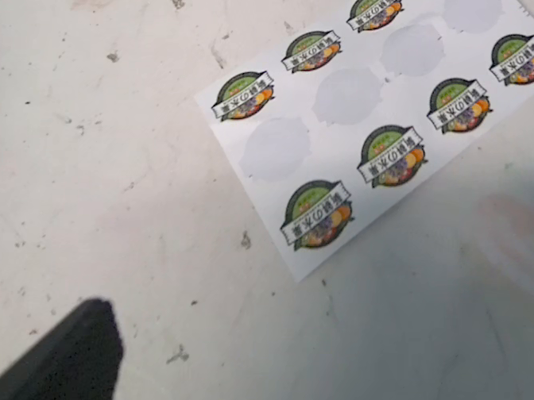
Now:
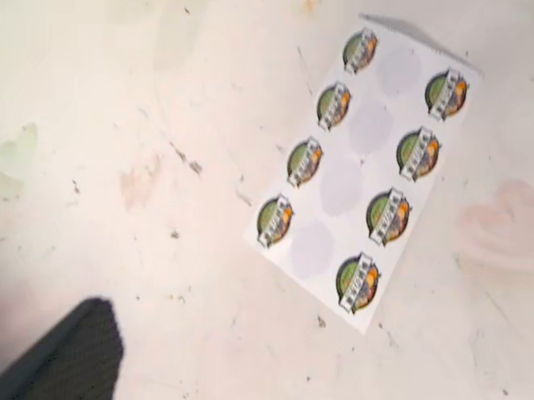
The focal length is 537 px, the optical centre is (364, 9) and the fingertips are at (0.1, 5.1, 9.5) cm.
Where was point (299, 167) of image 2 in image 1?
[304, 54]
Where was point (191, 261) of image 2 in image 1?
[116, 93]
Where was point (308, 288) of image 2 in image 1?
[249, 191]
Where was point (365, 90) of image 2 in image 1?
[423, 11]
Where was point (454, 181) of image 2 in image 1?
[494, 157]
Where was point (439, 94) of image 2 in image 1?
[510, 56]
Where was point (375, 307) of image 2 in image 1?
[327, 255]
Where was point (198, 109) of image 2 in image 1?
out of view
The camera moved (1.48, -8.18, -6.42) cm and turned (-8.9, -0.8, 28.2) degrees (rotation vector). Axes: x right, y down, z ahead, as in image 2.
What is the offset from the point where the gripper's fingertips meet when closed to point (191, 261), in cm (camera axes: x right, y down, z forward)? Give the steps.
Same point in image 1: (116, 93)
Lens distortion: small, but non-square pixels can throw off triangulation
Depth ≈ 27.6 cm
Right of the camera ≈ -8.9 cm
Down from the camera ≈ 12.1 cm
From the fingertips = (right, down, depth) − fingertips = (-8.9, 12.1, 27.6) − (0.1, 5.1, 9.5) = (-9.0, 7.0, 18.1) cm
Is that point where the fingertips would close? no
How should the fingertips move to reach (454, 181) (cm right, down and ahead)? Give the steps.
Same point in image 1: (494, 157)
Lens distortion: small
Without the rotation = (494, 157) rotated by (8.9, 0.8, -28.2) degrees = (533, -5)
Disparity in y = -5 − 181 = -186 px
Pixels from centre = -5 − 9 = -14 px
Depth = (focal length × move down − pixels from centre × move ahead) ÷ disparity = (537 × (-8.18) − (-14) × (-6.42)) ÷ (-186) = (-4392.66 − 89.88) ÷ (-186) = -4482.54 ÷ (-186) = 24.1 cm
Right of the camera ≈ 4.1 cm
Down from the camera ≈ 7.2 cm
From the fingertips = (right, down, depth) − fingertips = (4.1, 7.2, 24.1) − (0.1, 5.1, 9.5) = (4.0, 2.1, 14.6) cm
Is that point where the fingertips would close? no
